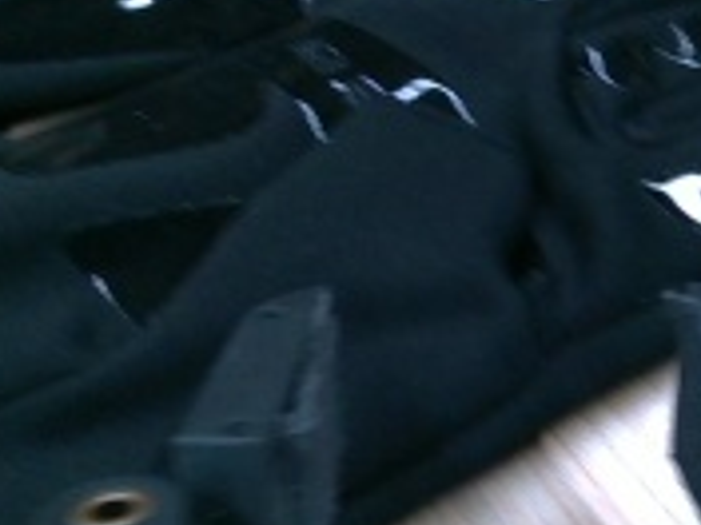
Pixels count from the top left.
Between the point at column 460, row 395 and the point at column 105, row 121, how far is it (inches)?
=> 3.2
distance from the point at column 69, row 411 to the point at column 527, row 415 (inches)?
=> 2.6
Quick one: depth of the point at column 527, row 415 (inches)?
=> 5.0
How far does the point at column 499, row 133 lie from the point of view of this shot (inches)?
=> 5.7
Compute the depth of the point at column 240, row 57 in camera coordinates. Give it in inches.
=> 6.5
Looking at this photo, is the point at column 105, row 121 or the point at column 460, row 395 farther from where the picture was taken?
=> point at column 105, row 121
